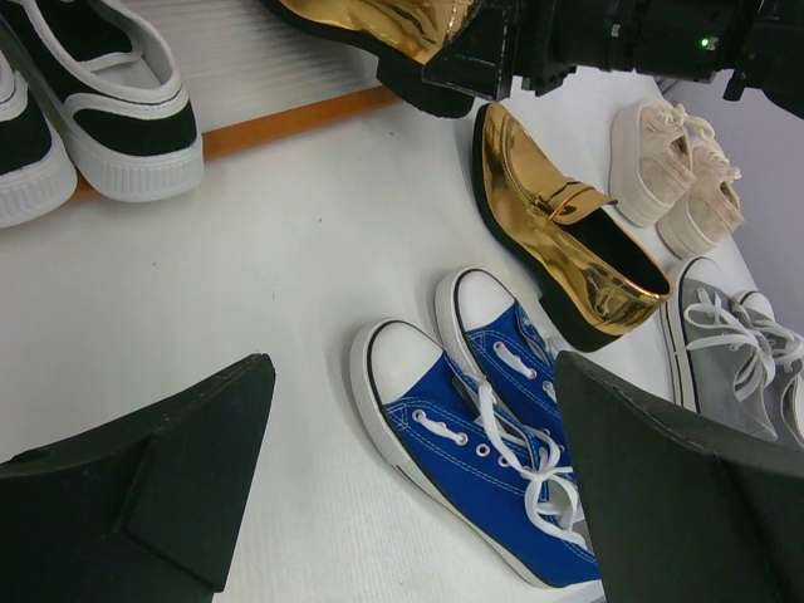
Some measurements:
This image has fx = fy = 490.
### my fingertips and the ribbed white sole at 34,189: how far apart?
23.7 cm, roughly.

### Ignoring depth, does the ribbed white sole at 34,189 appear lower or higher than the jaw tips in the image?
In the image, the ribbed white sole at 34,189 appears higher than the jaw tips.

